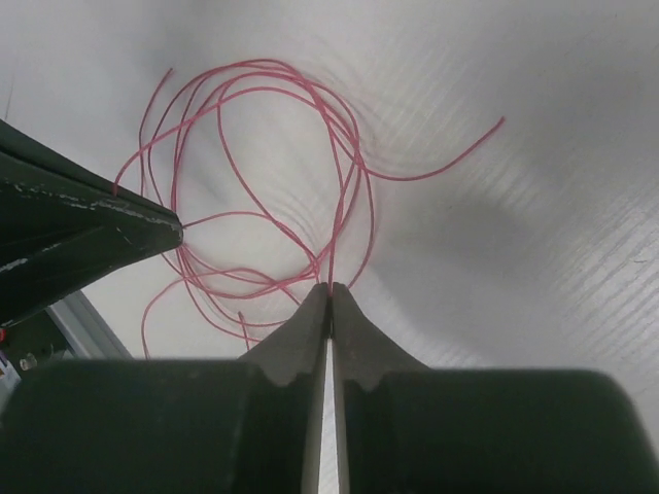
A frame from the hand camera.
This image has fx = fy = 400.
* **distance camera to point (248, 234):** 20 cm
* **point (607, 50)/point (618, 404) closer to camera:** Point (618, 404)
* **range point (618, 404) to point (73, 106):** 30 cm
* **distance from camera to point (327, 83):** 17 cm
